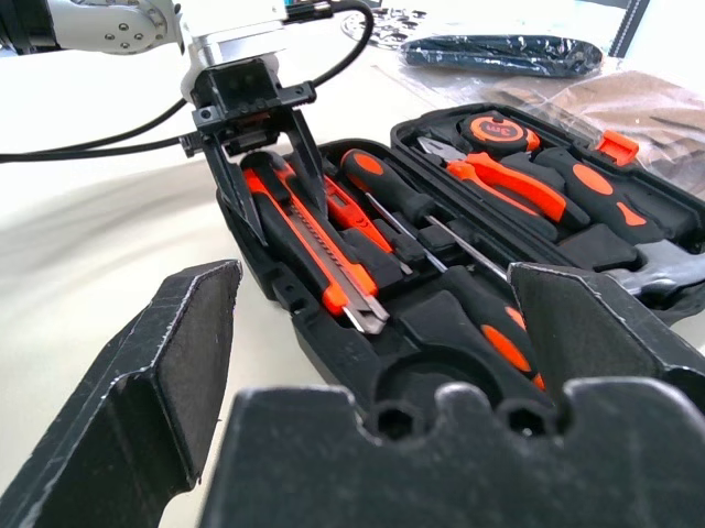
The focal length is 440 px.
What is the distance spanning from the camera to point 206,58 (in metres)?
0.228

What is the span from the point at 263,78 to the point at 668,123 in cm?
36.7

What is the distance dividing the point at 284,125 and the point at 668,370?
0.253 metres

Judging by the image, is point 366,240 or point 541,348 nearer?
point 541,348

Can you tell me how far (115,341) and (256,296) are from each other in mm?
200

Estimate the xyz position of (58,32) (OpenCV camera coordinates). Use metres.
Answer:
(-0.181, -0.142, 0.272)

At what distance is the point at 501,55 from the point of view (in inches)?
19.50

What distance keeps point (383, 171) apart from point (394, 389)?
168 millimetres

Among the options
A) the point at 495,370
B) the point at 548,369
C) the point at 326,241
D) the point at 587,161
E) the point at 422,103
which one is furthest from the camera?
the point at 422,103

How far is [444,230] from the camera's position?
0.276m

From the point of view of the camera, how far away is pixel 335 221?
288 millimetres

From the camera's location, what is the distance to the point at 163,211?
1.047 ft

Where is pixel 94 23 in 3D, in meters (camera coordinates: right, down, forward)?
(-0.160, -0.150, 0.275)

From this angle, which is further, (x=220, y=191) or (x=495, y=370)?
(x=220, y=191)

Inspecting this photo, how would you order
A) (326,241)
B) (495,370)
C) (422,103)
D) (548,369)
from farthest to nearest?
(422,103) > (326,241) > (495,370) > (548,369)

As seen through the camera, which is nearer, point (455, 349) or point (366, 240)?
point (455, 349)

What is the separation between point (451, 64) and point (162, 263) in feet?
1.340

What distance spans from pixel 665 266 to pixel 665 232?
0.040 metres

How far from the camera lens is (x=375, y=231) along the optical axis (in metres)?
0.273

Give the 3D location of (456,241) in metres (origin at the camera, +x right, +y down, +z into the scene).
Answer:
(0.067, -0.012, 0.270)

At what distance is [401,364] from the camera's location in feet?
0.692

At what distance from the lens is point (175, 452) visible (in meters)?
0.064

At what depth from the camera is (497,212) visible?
0.917 feet
